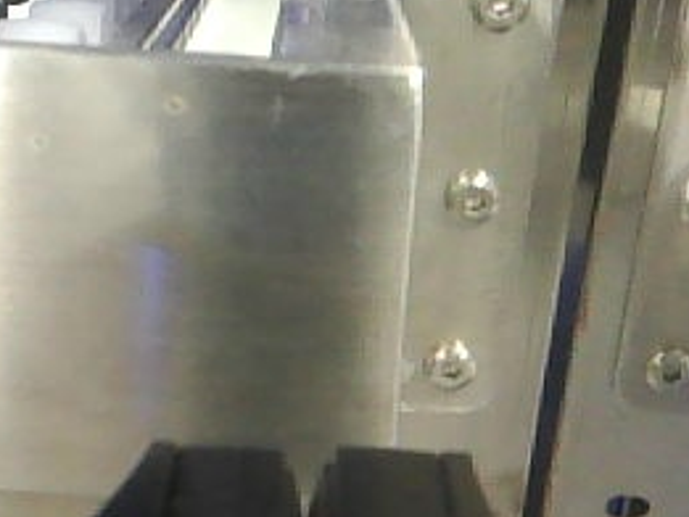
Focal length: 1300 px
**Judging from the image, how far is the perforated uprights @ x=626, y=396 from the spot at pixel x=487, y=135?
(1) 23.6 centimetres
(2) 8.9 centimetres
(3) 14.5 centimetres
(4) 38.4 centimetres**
(2)

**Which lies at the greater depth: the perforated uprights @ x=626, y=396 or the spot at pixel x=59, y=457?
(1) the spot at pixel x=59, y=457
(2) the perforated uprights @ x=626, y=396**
(2)

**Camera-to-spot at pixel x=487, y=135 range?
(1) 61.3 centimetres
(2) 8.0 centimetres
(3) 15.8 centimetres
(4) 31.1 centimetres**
(4)

